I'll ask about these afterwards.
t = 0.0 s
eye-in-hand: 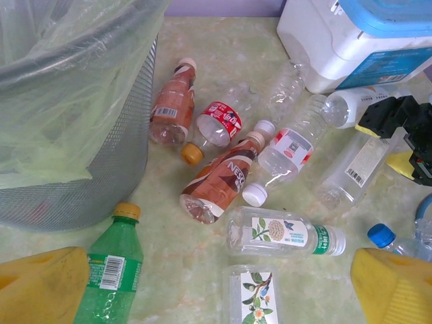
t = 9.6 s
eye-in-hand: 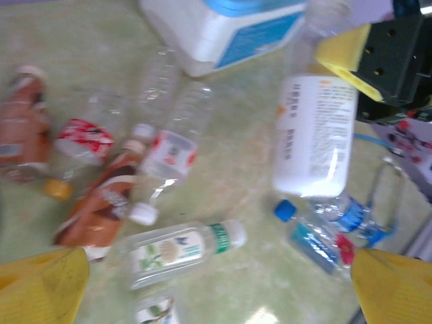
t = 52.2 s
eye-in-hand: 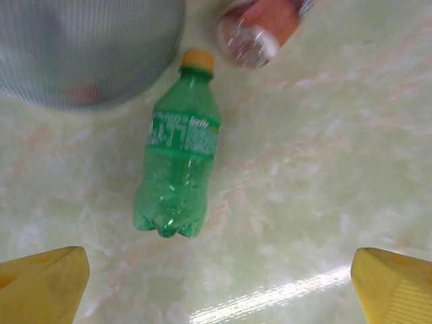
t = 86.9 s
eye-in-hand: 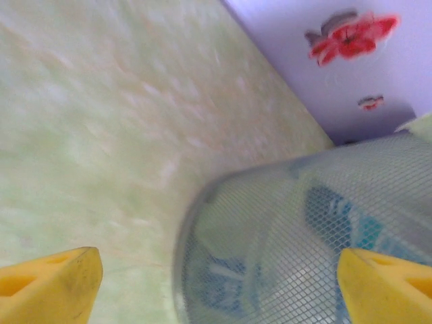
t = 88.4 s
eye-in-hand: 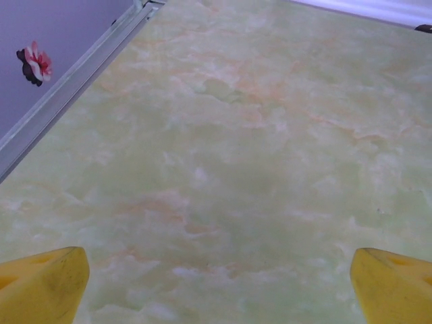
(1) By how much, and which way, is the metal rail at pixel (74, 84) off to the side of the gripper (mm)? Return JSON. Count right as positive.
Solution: {"right_mm": -161}
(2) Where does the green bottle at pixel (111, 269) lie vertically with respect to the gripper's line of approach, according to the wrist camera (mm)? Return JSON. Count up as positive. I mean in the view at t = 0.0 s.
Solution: {"up_mm": -152}
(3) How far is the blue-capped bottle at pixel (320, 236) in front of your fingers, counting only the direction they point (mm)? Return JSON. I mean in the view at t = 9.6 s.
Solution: {"result_mm": 240}
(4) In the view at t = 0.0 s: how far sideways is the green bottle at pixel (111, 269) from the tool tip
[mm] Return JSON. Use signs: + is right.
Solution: {"right_mm": -109}
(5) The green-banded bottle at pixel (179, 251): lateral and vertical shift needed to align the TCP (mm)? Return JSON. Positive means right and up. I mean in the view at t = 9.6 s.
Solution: {"right_mm": -46, "up_mm": -166}
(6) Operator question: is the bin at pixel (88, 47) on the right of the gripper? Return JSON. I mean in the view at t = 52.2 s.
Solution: {"result": false}
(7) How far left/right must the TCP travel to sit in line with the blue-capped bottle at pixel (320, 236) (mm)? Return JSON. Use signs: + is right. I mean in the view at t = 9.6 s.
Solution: {"right_mm": 158}
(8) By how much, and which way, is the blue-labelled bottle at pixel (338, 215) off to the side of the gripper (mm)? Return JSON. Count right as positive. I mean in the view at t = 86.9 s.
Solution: {"right_mm": 74}
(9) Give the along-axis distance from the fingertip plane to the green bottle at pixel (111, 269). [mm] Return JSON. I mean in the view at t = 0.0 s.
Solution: {"result_mm": 108}
